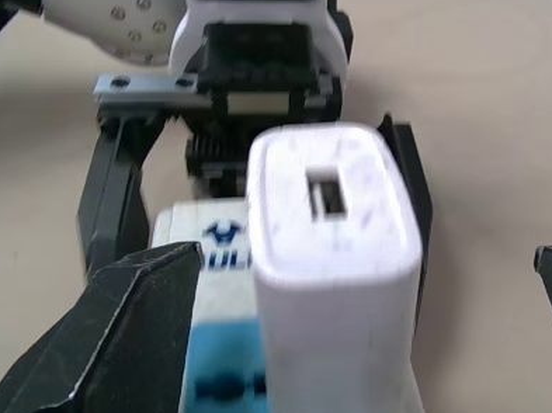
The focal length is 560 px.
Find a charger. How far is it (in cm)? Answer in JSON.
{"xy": [333, 292], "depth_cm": 8.1}
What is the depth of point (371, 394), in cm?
9.3
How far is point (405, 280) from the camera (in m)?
0.08
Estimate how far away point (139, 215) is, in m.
0.15
